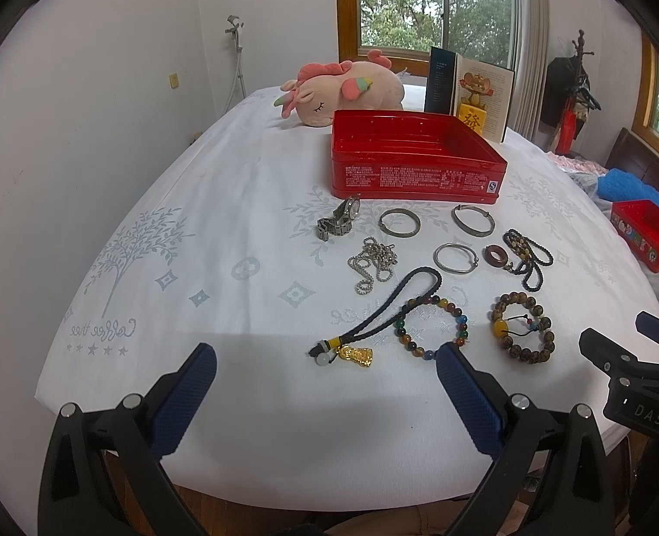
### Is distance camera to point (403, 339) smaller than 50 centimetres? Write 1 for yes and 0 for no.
1

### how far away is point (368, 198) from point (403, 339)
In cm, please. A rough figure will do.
roughly 20 centimetres

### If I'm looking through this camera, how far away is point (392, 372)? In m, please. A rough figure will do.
roughly 0.19 metres

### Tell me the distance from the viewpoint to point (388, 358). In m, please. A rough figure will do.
roughly 0.20 metres

